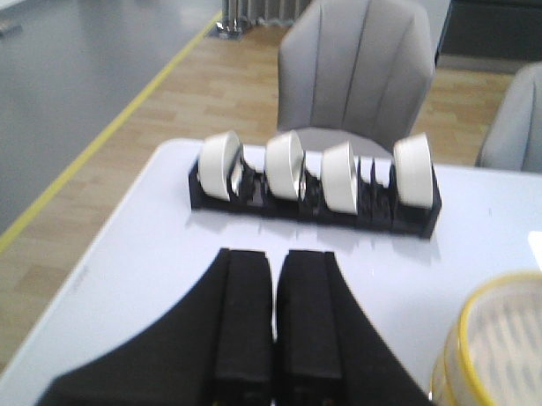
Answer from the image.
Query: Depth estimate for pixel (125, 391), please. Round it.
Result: That's 6 cm.
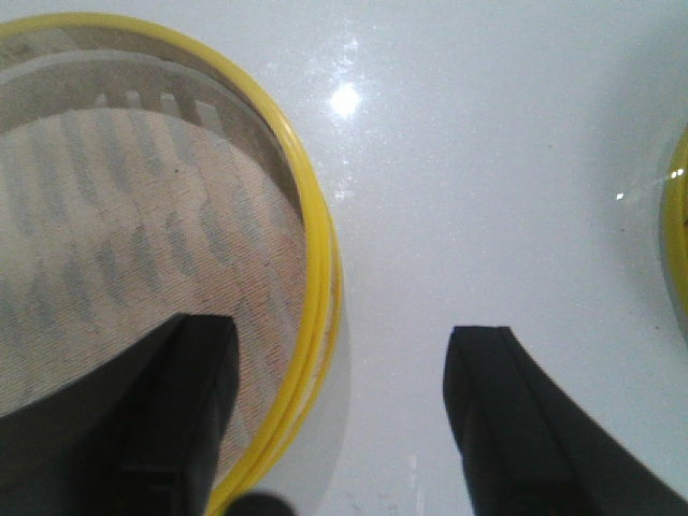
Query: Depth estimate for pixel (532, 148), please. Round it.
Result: That's 27 cm.
